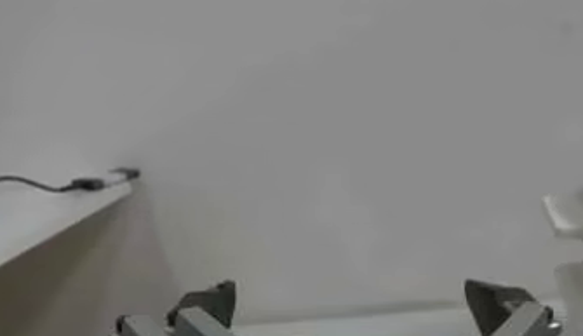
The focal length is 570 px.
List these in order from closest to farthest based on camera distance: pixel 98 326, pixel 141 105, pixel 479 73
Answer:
pixel 479 73
pixel 141 105
pixel 98 326

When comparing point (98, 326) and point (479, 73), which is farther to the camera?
point (98, 326)

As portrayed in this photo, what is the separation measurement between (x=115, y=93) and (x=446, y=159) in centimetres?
42.5

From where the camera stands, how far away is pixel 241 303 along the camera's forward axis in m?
0.770

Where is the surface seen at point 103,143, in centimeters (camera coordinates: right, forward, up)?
(-24.4, 75.9, 3.2)

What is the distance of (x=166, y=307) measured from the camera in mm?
788

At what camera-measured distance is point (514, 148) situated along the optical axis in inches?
26.35

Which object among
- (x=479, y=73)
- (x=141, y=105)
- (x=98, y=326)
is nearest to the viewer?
(x=479, y=73)

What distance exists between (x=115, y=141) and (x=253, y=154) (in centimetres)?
18.3

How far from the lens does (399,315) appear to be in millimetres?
708

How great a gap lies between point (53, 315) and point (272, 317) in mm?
313

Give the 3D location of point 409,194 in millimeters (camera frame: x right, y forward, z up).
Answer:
(147, 702, -32)

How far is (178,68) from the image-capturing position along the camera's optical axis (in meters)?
0.723

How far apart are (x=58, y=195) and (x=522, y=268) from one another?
22.39 inches

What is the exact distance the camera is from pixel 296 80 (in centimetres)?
69.9

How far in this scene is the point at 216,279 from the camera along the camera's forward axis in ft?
2.519

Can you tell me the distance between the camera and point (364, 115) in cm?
69.3

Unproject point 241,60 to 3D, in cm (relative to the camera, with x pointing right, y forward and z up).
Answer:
(-6.1, 70.7, 13.3)

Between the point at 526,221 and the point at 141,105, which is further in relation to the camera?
the point at 141,105

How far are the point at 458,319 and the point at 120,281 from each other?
17.58 inches

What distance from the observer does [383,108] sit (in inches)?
27.06

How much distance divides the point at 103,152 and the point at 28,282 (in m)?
0.223
